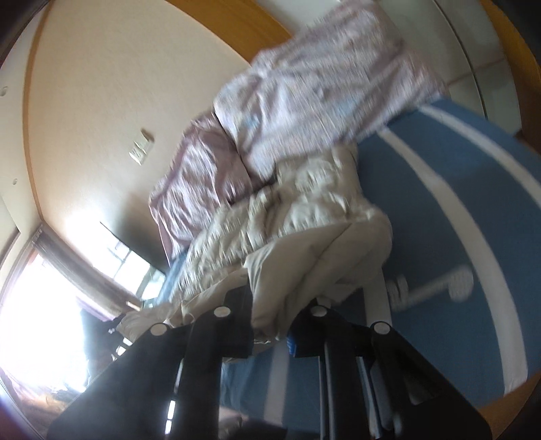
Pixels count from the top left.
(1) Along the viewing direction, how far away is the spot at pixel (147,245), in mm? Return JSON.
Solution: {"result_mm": 1266}
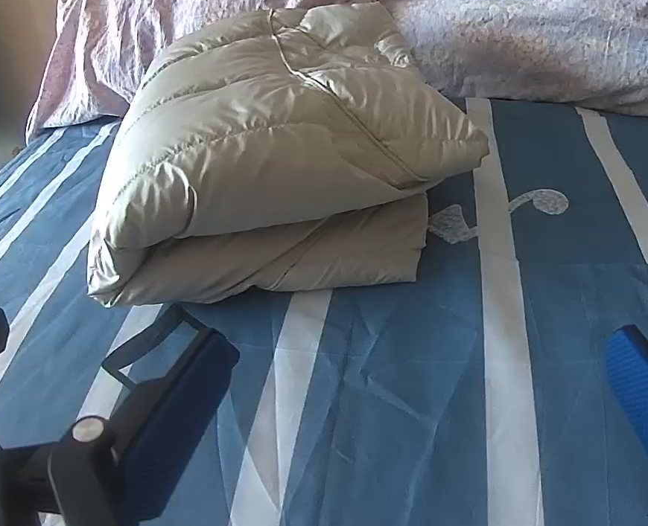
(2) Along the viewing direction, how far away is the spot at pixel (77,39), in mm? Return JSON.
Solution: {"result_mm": 645}
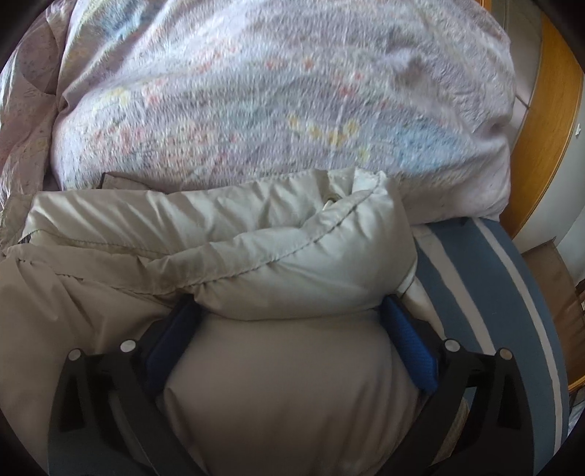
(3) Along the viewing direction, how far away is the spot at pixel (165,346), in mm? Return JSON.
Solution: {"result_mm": 68}
